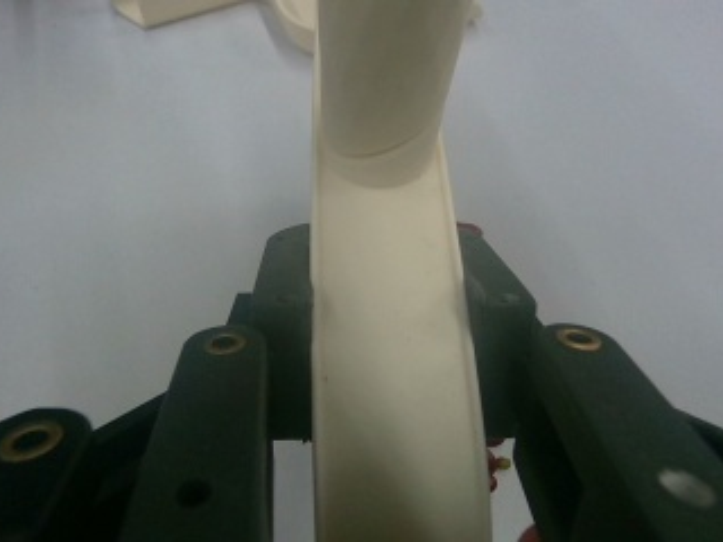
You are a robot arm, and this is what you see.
**depth of the spot at (48, 136)
Report lengths in mm. Answer in JSON.**
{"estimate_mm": 231}

**Determine whether the spot at (654, 44) is positioned farther from the camera than the spot at (222, 249). Answer in JSON.**
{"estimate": true}

**Say how much deeper the spot at (35, 64) sits than the spot at (346, 251). Report lengths in mm. Answer in JSON.**
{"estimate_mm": 166}

**Which of the spot at (683, 186) and the spot at (617, 348) is at the greater distance from the camera? Answer in JSON.**
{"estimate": "spot at (683, 186)"}

**If you measured straight from the spot at (683, 186) to the spot at (654, 44) with a ruler, what would you get in mm? Answer in JSON.**
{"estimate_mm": 94}

